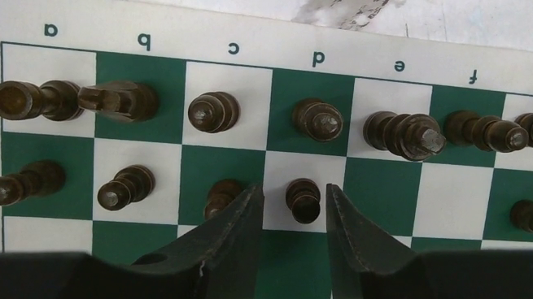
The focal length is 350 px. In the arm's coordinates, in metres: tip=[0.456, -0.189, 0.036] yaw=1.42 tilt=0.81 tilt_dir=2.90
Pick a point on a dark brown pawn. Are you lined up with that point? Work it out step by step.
Dark brown pawn: at (37, 179)
Where the gripper would land if it went straight down: (293, 190)
Gap right in the image ≈ -0.102 m
Gap up in the image ≈ 0.006 m
Image right, in the arm's axes = (cos(yaw), sin(yaw)) = (cos(1.42), sin(1.42)) = (0.150, 0.989)
Image up, in the arm's axes = (-sin(yaw), cos(yaw)) = (-0.989, 0.150)
Move = gap right × image right + gap up × image up = -0.102 × (0.150, 0.989) + 0.006 × (-0.989, 0.150) = (-0.021, -0.100) m
Target = tip + move = (0.456, -0.189) + (-0.021, -0.100) = (0.435, -0.289) m
Length of the move = √((-0.021)² + (-0.100)²) = 0.102 m
Lined up (within 0.02 m)? 0.102 ≥ 0.02, so no
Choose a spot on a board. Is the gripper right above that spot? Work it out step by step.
Board: at (42, 36)
Where the gripper would land if it went straight down: (293, 190)
Gap right in the image ≈ -0.104 m
Gap up in the image ≈ 0.064 m
Image right, in the arm's axes = (cos(yaw), sin(yaw)) = (cos(1.42), sin(1.42)) = (0.150, 0.989)
Image up, in the arm's axes = (-sin(yaw), cos(yaw)) = (-0.989, 0.150)
Move = gap right × image right + gap up × image up = -0.104 × (0.150, 0.989) + 0.064 × (-0.989, 0.150) = (-0.079, -0.093) m
Target = tip + move = (0.456, -0.189) + (-0.079, -0.093) = (0.377, -0.282) m
Length of the move = √((-0.079)² + (-0.093)²) = 0.122 m
Lined up (within 0.02 m)? 0.122 ≥ 0.02, so no
